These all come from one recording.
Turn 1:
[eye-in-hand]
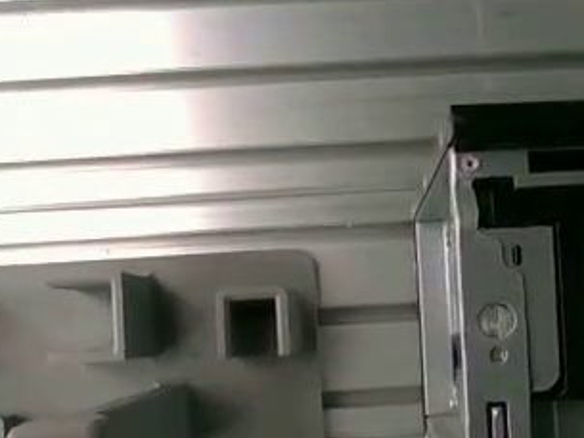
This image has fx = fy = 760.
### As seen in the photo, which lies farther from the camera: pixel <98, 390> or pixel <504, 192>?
Pixel <98, 390>

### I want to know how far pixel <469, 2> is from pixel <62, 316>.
9.8 inches

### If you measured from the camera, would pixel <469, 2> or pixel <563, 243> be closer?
Pixel <563, 243>

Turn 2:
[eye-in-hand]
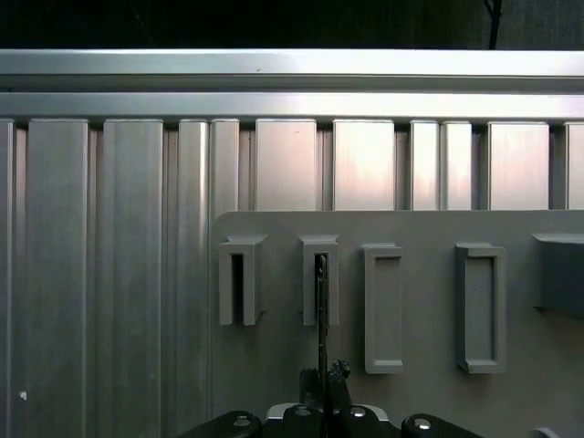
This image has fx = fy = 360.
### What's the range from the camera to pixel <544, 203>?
7.2 inches

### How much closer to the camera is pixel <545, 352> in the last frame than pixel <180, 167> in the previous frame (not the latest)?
8.0 inches

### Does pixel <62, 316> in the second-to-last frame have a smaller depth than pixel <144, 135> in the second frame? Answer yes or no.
No

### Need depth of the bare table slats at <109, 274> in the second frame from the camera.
7.2 inches

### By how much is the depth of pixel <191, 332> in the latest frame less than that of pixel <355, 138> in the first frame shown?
7.5 inches

